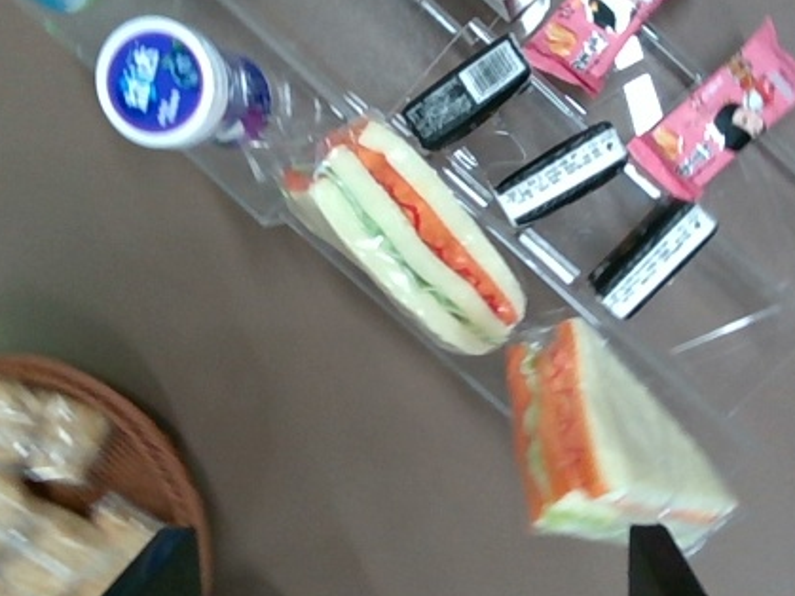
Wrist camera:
Operator: How wide should I open the fingers to get around the sandwich at (372, 196)?
Robot: 5.2 cm.
